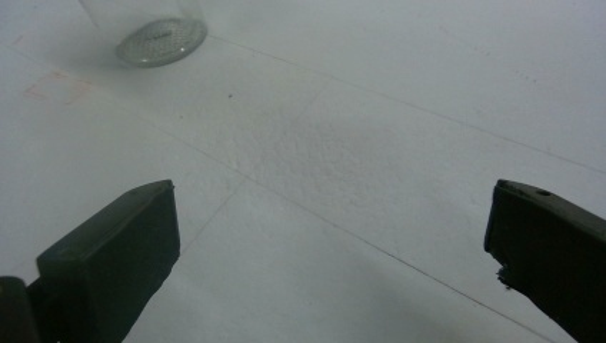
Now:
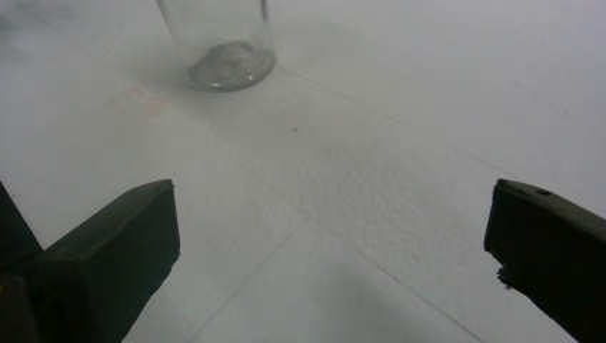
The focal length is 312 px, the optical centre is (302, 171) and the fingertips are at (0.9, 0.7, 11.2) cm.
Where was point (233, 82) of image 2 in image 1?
[163, 56]
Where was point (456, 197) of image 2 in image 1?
[391, 142]
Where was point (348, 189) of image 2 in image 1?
[284, 146]
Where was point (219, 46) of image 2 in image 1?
[145, 22]
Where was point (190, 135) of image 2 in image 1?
[120, 113]
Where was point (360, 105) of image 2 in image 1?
[295, 65]
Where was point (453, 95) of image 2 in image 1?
[386, 47]
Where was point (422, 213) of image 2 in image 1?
[358, 160]
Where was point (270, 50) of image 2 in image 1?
[200, 20]
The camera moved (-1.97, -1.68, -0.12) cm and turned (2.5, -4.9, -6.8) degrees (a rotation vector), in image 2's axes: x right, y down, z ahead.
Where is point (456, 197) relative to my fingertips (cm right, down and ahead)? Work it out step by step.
In image 1: (391, 142)
Lens distortion: small
With the camera's turn undone = (391, 142) rotated by (-2.5, 4.9, 6.8) degrees = (422, 168)
Parallax in x = 422 - 456 = -34 px
Pixels from centre = 422 - 302 = 120 px
Depth = (focal length × move right - pixels from centre × move ahead) / parallax = (312 × (-1.97) - 120 × (-0.12)) / (-34) = (-614.64 - (-14.4)) / (-34) = -600.24 / (-34) = 17.7 cm
Right of the camera = (x - centre x) × depth / focal length = (456 - 302) × 17.7 / 312 = 8.7 cm
Down from the camera = (y - centre y) × depth / focal length = (197 - 171) × 17.7 / 312 = 1.5 cm
From the fingertips = (right, down, depth) - fingertips = (8.7, 1.5, 17.7) - (0.9, 0.7, 11.2) = (7.8, 0.8, 6.5) cm
Between the fingers? no
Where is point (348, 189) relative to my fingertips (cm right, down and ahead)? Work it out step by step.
In image 1: (284, 146)
Lens distortion: small
With the camera's turn undone = (284, 146) rotated by (-2.5, 4.9, 6.8) degrees = (313, 159)
Parallax in x = 313 - 348 = -35 px
Pixels from centre = 313 - 302 = 11 px
Depth = (focal length × move right - pixels from centre × move ahead) / parallax = (312 × (-1.97) - 11 × (-0.12)) / (-35) = (-614.64 - (-1.32)) / (-35) = -613.32 / (-35) = 17.5 cm
Right of the camera = (x - centre x) × depth / focal length = (348 - 302) × 17.5 / 312 = 2.6 cm
Down from the camera = (y - centre y) × depth / focal length = (189 - 171) × 17.5 / 312 = 1.0 cm
From the fingertips = (right, down, depth) - fingertips = (2.6, 1.0, 17.5) - (0.9, 0.7, 11.2) = (1.7, 0.3, 6.3) cm
Between the fingers? no
